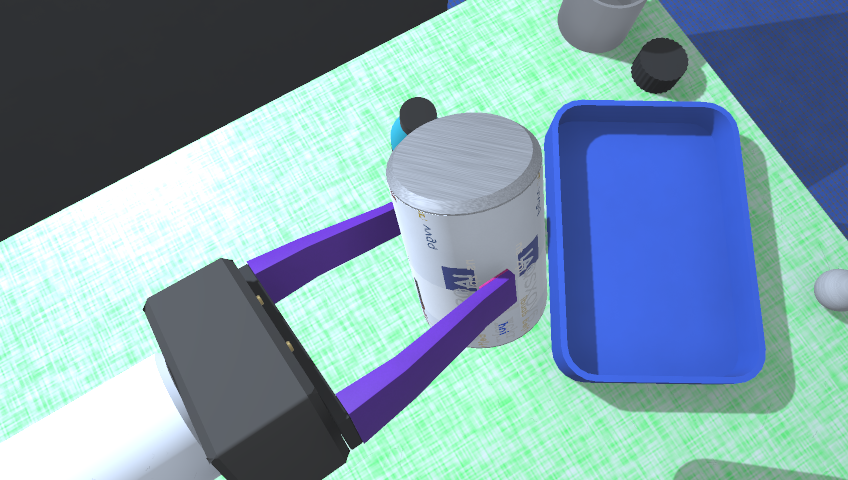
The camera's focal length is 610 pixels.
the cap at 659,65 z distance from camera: 0.62 metres
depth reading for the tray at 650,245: 0.60 metres
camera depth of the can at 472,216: 0.26 metres
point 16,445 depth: 0.24 metres
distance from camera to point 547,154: 0.61 metres
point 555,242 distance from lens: 0.56 metres
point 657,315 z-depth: 0.58 metres
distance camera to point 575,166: 0.62 metres
